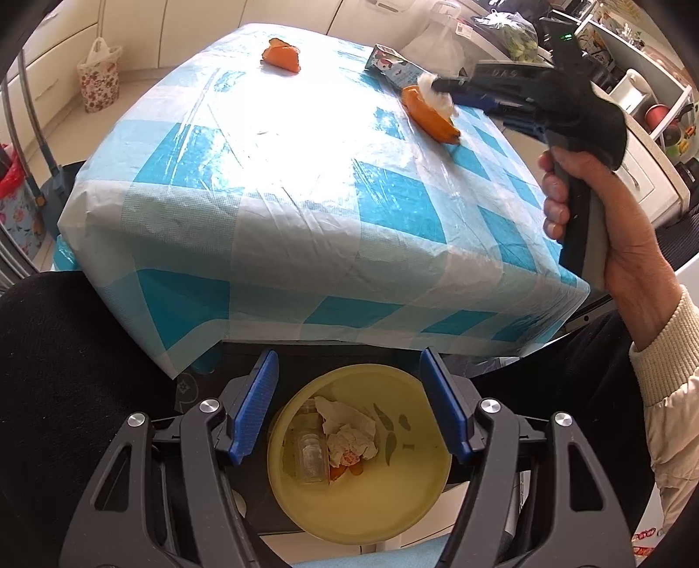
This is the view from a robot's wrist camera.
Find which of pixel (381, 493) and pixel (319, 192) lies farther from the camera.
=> Pixel (381, 493) is farther.
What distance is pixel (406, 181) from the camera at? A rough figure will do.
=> Estimated at 17 centimetres.
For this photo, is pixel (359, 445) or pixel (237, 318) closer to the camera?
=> Going with pixel (237, 318).
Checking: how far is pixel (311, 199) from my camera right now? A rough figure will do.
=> It's about 12 centimetres away.
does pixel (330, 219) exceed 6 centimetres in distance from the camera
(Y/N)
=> Y.
